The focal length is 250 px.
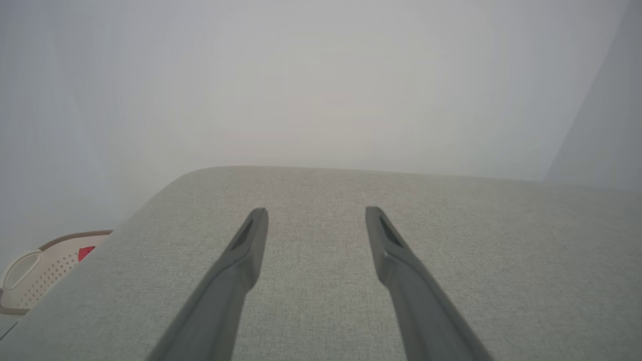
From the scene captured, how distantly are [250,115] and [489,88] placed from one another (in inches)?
24.26

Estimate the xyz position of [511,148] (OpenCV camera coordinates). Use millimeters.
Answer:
(544, -72, 680)

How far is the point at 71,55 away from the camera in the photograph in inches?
22.61

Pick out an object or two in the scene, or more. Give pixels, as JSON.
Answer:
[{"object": "pale perforated basket", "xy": [30, 281]}]

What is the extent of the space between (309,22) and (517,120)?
1.954 feet

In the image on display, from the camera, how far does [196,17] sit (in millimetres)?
527

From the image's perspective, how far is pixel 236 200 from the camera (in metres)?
0.388

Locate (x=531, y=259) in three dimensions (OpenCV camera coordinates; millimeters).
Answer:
(238, 97, 265)

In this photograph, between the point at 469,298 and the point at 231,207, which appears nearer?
the point at 469,298

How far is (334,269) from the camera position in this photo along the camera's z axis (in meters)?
0.263

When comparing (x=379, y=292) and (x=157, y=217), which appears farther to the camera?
(x=157, y=217)

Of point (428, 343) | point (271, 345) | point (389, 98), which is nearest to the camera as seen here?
point (428, 343)

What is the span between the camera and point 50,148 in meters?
0.643

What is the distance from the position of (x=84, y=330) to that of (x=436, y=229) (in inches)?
15.12

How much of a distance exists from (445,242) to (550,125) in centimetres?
63.2

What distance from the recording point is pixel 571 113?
24.38 inches

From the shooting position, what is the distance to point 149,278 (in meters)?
0.256

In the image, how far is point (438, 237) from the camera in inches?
11.79
